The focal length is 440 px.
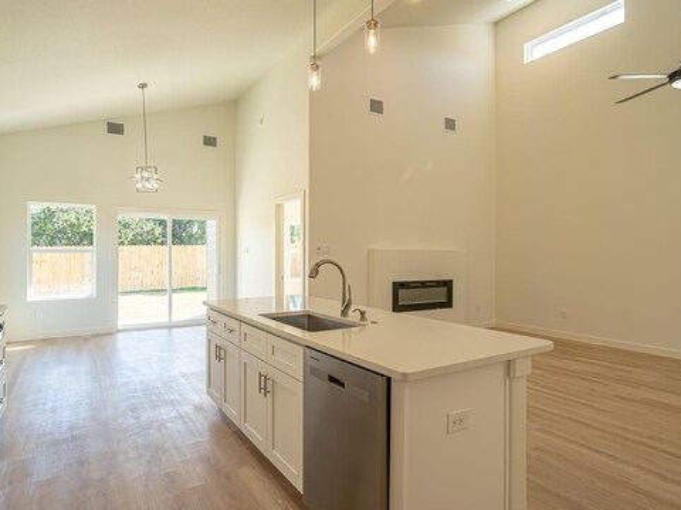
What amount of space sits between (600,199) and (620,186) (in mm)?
277

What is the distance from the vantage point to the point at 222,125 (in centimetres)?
743

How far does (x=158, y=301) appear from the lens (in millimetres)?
7103

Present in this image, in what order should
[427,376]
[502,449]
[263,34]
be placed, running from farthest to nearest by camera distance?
1. [263,34]
2. [502,449]
3. [427,376]

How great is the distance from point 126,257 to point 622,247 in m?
7.02

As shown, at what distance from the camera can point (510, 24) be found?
6876 mm

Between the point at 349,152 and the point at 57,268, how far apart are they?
14.9 ft

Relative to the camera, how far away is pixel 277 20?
442 centimetres

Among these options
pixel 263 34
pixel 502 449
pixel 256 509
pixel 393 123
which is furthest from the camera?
pixel 393 123

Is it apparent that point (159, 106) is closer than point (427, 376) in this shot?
No

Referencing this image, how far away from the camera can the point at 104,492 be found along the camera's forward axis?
2.30 metres

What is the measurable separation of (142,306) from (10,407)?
11.6 ft

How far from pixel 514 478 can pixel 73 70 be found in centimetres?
495

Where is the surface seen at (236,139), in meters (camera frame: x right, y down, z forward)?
(-1.80, -2.00, 7.51)

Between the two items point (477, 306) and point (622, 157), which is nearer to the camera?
point (622, 157)

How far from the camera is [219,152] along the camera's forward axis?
24.3 ft

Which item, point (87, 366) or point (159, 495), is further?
point (87, 366)

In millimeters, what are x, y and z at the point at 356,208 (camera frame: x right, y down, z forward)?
(211, -599, 5645)

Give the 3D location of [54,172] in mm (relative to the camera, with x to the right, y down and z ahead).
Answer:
(-4076, -1184, 6189)

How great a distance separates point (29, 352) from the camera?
5.39 metres

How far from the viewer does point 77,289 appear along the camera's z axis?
6440 millimetres

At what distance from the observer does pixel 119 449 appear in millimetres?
2784

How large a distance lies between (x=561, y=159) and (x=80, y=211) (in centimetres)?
705
